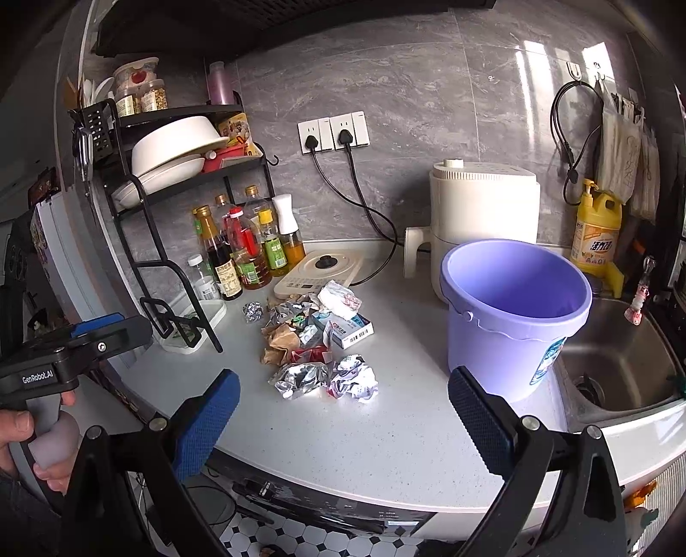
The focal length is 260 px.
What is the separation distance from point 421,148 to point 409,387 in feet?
1.69

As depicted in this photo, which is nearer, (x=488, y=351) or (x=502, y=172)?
(x=488, y=351)

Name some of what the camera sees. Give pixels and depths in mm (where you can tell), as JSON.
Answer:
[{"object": "sink", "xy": [618, 369]}, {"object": "wall sockets", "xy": [335, 131], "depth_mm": 556}]

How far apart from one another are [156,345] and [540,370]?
0.75 m

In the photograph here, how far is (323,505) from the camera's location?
0.33 m

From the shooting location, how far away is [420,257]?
673 mm

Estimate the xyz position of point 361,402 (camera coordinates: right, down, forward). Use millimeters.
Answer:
(26, 151, 344)

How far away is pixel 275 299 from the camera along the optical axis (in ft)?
2.03

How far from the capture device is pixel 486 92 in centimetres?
39.5

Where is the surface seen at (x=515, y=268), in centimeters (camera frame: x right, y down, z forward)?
(25.6, -3.8, 33.1)

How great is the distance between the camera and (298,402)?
14.21 inches

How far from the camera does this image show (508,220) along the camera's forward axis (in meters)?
0.35

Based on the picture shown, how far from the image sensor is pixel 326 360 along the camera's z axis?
41.3cm

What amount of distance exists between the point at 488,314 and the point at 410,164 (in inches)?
18.81

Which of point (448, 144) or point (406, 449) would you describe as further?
point (448, 144)

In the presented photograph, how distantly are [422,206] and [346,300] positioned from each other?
31.9 centimetres

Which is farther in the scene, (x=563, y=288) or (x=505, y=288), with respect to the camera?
(x=505, y=288)

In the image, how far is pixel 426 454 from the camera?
261 mm
